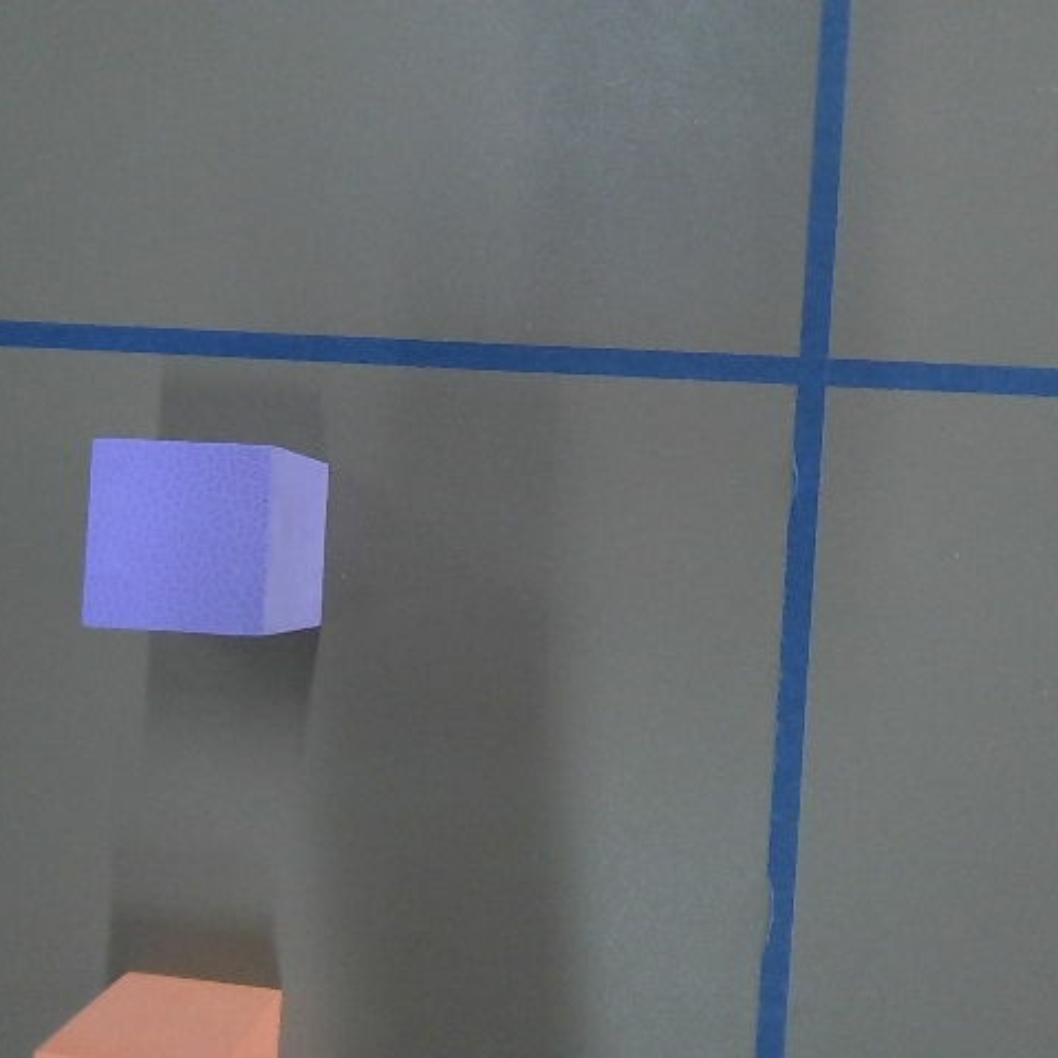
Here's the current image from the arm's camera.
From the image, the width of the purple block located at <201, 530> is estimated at 3 inches.
